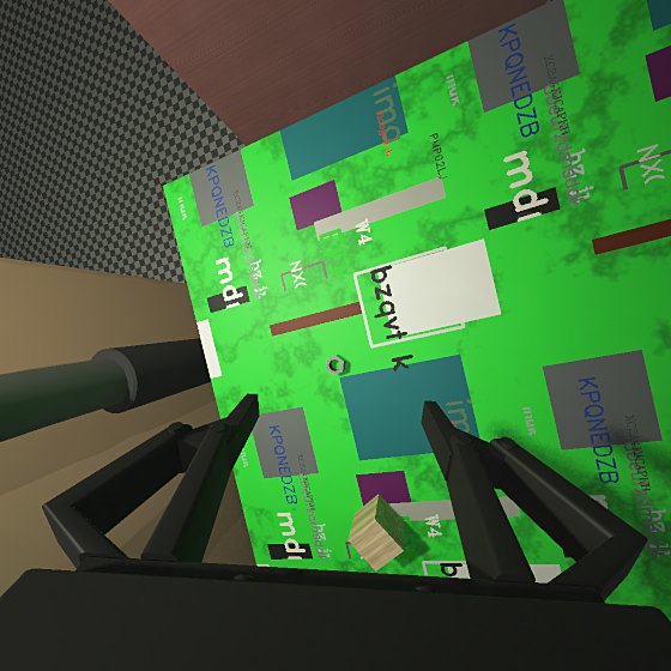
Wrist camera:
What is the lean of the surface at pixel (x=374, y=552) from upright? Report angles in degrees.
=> approx. 90°
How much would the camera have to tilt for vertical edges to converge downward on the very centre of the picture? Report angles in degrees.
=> approx. 15°
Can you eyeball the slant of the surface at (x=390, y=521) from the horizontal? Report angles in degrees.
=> approx. 90°
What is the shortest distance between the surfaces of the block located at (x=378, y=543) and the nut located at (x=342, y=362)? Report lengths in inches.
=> approx. 6 inches
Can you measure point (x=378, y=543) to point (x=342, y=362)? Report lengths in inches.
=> approx. 7 inches
